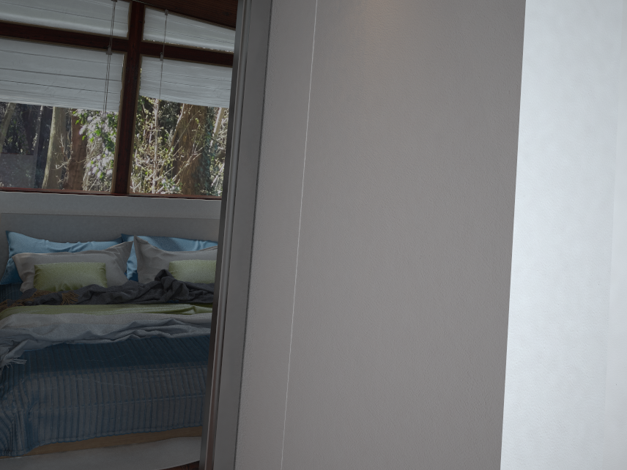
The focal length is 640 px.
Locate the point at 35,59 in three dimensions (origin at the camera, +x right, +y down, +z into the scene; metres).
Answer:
(-2.21, -1.37, 4.84)

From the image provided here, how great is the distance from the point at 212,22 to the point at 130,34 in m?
0.74

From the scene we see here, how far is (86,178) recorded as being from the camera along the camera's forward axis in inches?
205

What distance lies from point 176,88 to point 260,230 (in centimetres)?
427

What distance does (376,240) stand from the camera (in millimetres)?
982

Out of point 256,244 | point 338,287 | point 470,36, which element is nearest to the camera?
point 470,36

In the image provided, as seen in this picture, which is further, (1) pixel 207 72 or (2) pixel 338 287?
(1) pixel 207 72

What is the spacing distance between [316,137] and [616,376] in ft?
3.31

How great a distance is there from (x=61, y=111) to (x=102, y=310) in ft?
6.67

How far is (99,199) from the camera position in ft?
16.9

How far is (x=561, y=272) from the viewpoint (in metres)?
0.77

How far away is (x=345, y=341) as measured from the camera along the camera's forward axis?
3.50 ft

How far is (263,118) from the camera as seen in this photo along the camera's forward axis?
4.58 feet

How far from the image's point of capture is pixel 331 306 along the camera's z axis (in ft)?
3.63

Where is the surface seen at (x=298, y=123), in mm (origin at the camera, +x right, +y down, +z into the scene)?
(-29, -216, 1232)

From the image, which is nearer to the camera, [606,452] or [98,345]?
[606,452]

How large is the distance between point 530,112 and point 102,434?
2744 mm

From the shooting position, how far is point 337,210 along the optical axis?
1.09m

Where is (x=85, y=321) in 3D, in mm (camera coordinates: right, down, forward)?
(-1257, 464, 3636)

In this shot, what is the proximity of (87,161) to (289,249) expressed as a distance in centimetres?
436

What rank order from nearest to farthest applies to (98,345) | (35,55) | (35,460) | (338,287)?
(338,287)
(35,460)
(98,345)
(35,55)

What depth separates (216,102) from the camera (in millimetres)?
5533

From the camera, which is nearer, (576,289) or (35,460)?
(576,289)
